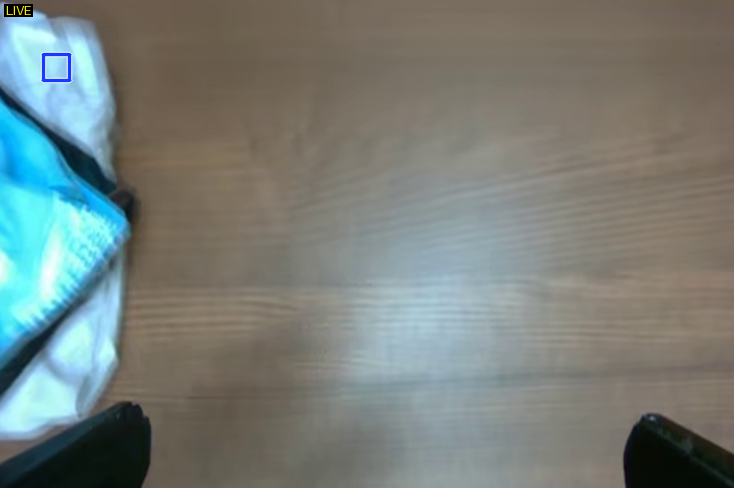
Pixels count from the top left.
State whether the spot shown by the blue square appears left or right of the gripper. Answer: Left
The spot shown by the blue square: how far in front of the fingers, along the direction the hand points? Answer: ~29.1 cm
